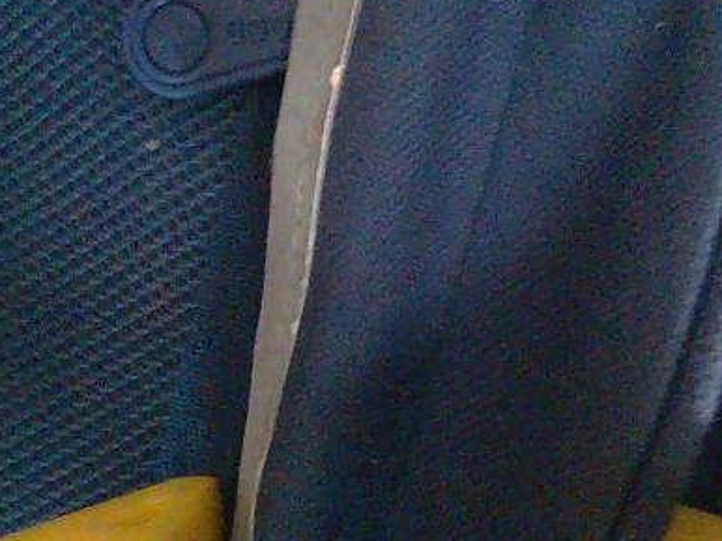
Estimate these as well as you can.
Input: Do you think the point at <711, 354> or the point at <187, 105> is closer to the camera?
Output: the point at <711, 354>
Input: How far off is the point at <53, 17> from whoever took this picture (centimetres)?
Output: 9.1 cm
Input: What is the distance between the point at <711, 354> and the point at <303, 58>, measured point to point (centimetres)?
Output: 5.1 cm
